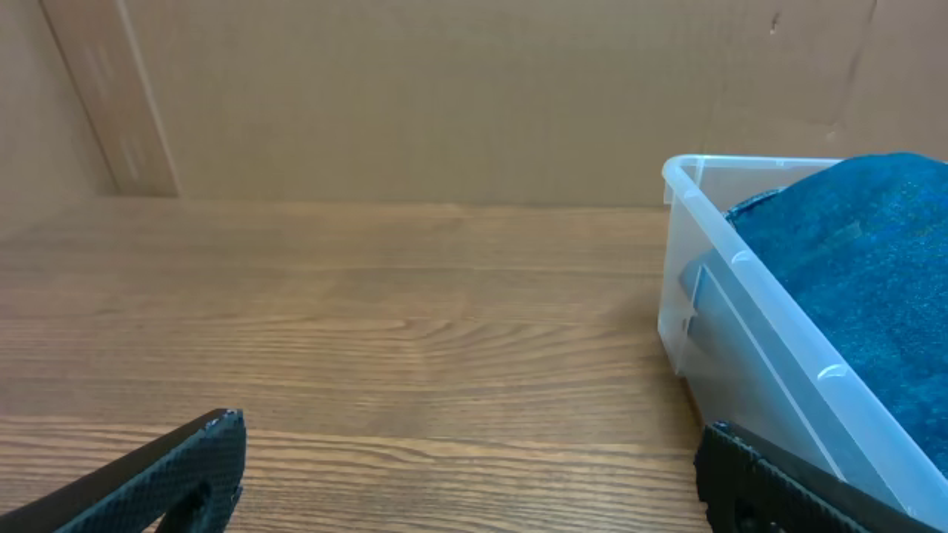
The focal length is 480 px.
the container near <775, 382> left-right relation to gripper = right
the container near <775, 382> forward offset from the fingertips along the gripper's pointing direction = 94 mm
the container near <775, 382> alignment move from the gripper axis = right 131 mm and down 64 mm
